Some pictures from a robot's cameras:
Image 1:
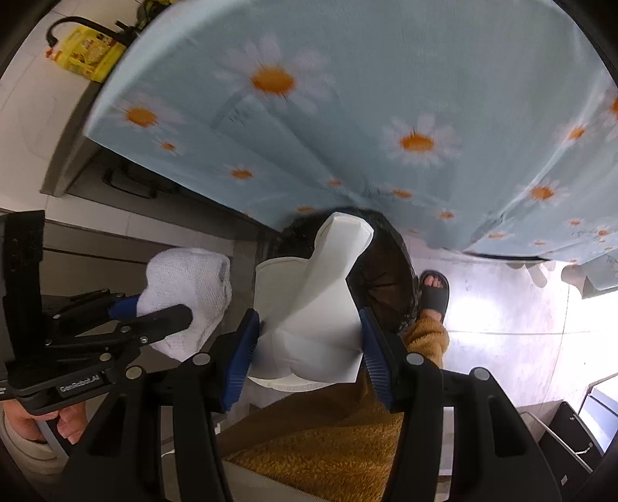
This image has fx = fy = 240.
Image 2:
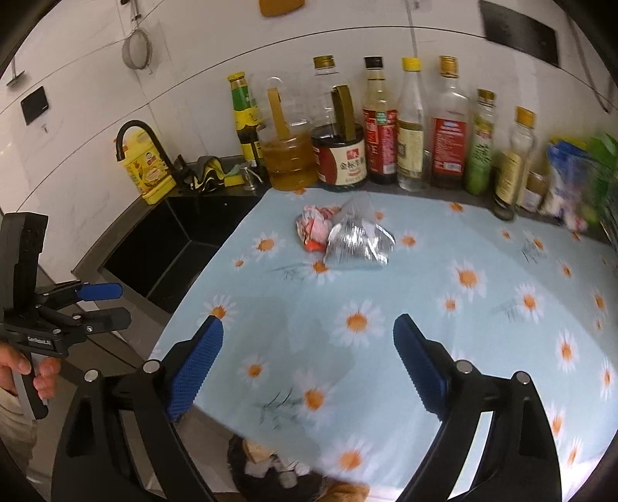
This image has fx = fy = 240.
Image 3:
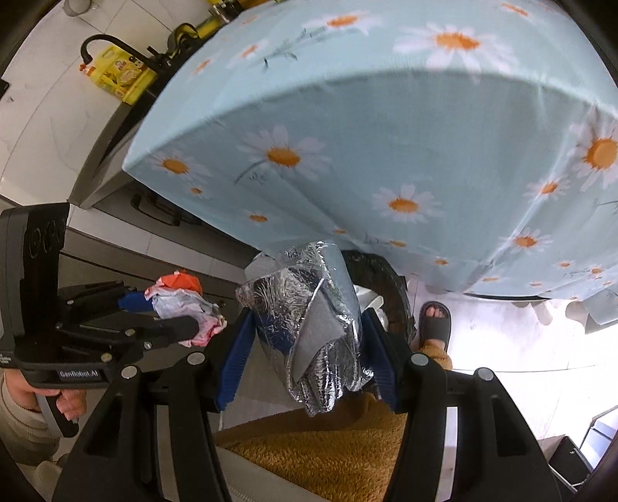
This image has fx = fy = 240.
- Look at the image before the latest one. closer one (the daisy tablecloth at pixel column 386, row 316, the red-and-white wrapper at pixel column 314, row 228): daisy tablecloth
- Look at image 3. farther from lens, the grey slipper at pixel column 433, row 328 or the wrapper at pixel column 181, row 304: grey slipper
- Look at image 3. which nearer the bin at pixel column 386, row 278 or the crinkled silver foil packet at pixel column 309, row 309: crinkled silver foil packet
